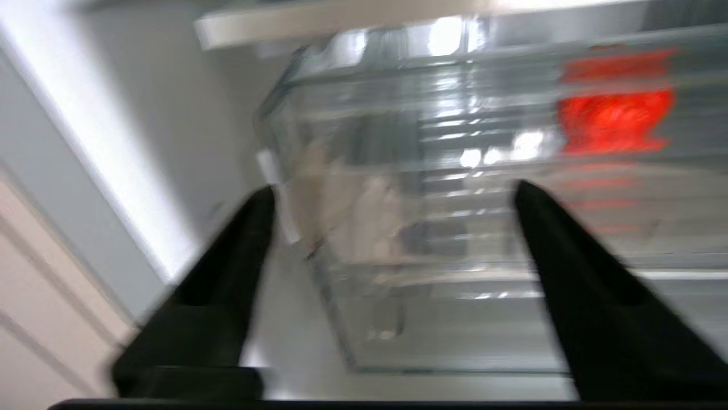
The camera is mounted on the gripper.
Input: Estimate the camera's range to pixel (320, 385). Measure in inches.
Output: About 7.1 inches.
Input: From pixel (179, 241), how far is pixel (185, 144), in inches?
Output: Around 1.3 inches, point to point.
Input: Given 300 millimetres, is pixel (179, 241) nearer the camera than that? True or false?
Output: true
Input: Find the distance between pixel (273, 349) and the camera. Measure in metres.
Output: Maybe 0.171 metres.
